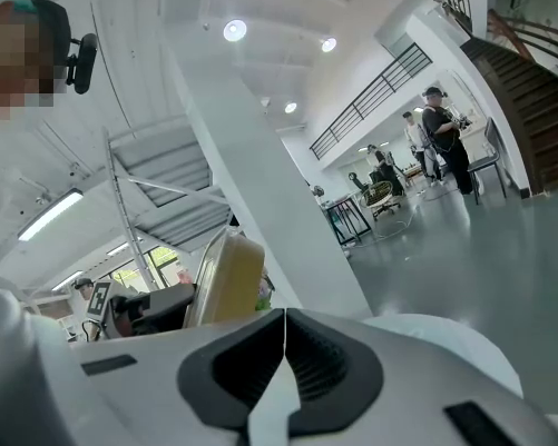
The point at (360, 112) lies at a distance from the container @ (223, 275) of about 6.33 m.
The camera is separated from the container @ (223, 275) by 0.14 m.
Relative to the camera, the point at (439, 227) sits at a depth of 1.53 m.
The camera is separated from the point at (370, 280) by 1.57 m.
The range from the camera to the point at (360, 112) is 4.58 m.
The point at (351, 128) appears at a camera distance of 5.13 m.
